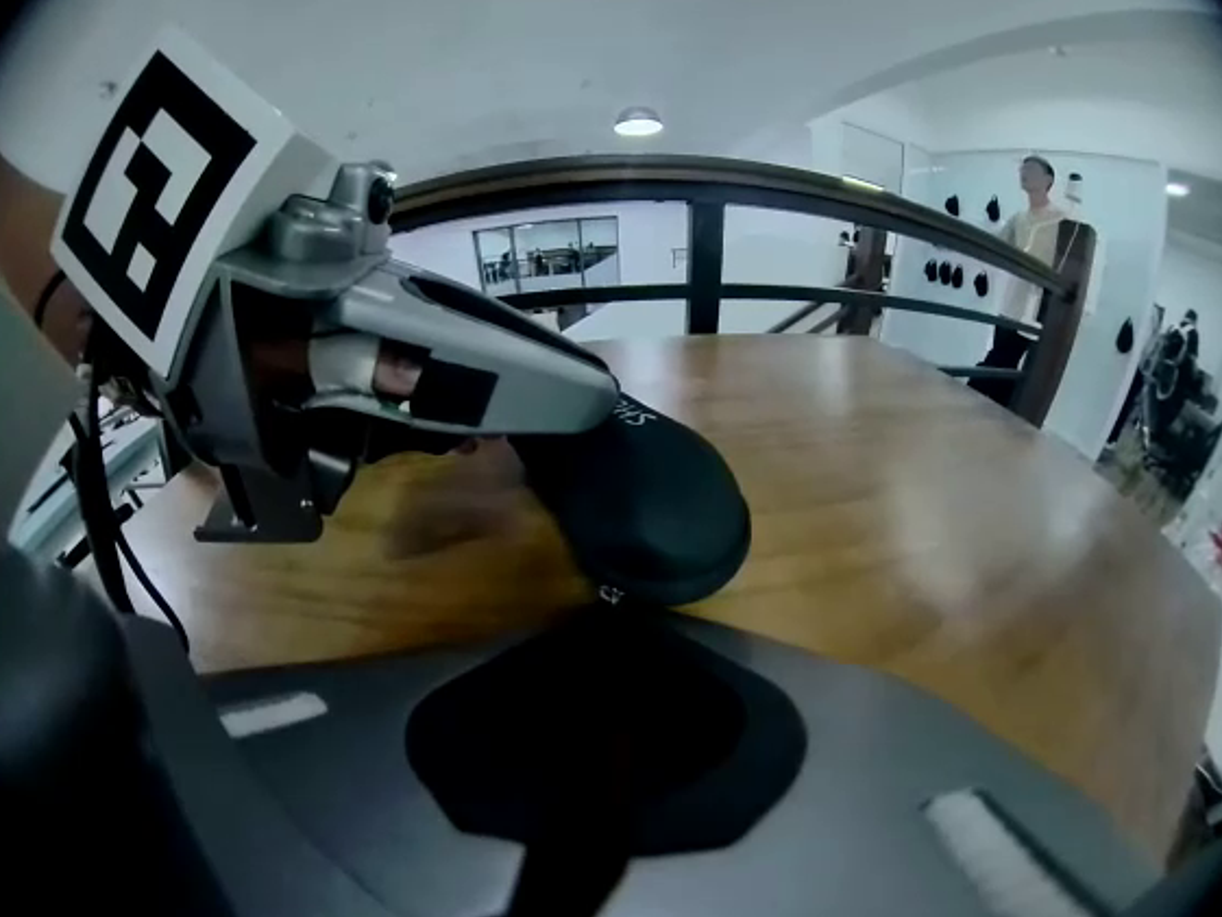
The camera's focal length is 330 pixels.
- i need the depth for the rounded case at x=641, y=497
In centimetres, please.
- 10.8 centimetres
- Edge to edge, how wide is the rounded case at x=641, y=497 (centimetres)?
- 6.5 centimetres
